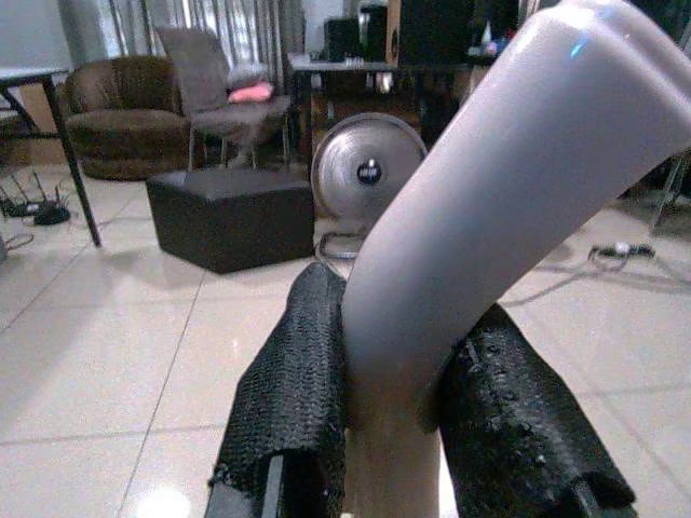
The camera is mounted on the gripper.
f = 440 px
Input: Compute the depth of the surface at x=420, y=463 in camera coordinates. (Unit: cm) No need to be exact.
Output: The surface at x=420, y=463 sits about 8 cm away.
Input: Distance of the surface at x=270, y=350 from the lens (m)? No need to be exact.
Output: It's roughly 0.07 m from the lens.
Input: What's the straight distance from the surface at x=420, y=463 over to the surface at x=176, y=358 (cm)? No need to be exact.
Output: Straight line: 113 cm.
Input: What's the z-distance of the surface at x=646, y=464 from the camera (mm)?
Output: I'd say 849 mm.
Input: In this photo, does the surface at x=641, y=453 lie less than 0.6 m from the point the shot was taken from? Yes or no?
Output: no
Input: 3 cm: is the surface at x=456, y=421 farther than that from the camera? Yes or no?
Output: yes
